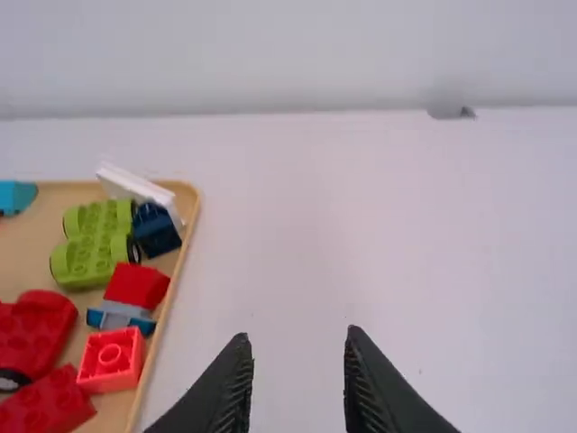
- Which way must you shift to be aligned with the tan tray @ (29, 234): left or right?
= left
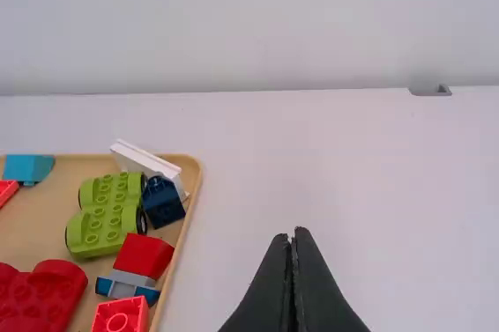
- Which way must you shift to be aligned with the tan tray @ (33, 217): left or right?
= left
